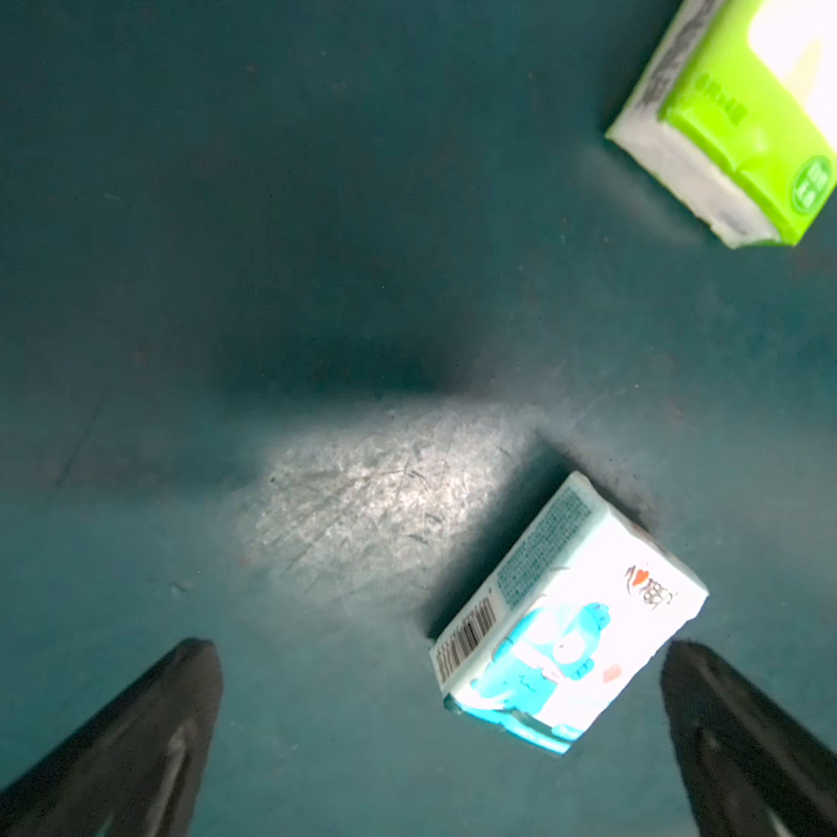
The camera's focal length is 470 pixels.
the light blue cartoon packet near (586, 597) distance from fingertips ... 5 cm
